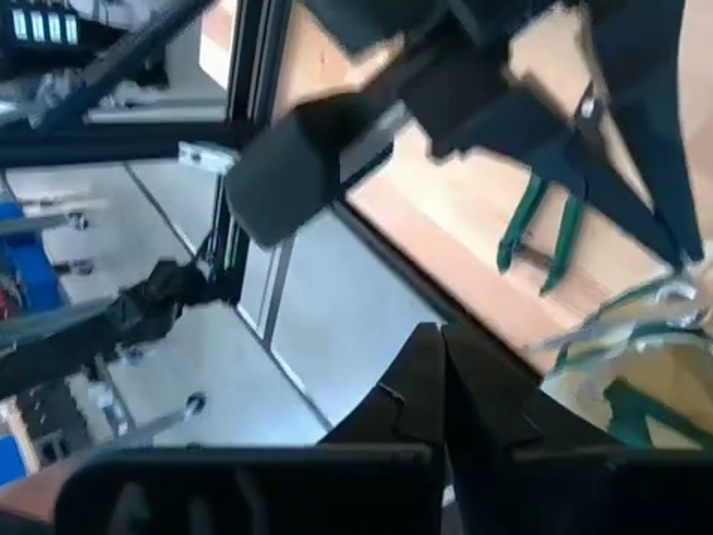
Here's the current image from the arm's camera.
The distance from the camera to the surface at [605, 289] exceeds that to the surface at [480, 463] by 25.4 centimeters.
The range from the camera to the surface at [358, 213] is 51.1 centimeters.
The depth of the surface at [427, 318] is 46.5 centimeters.
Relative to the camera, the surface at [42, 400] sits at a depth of 338.9 centimeters.
